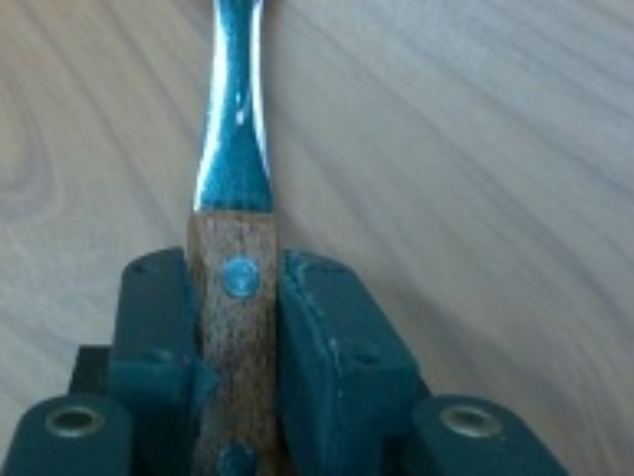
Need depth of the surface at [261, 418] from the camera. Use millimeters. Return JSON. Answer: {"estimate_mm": 86}
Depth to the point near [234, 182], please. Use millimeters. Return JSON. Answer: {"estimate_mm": 96}
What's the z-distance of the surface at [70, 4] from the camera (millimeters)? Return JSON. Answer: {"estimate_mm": 135}
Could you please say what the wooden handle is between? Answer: The wooden handle is between the two fingers of the gripper.
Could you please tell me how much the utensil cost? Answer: The photo can't show its price.
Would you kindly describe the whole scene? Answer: A close-up view shows a gripper with dark teal fingers around a utensil that has a wooden handle and a shiny metal neck. The far end of the utensil runs out of the top of the picture. Behind it is a pale surface with a wood-grain pattern.
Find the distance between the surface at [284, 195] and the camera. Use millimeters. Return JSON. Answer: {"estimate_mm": 114}
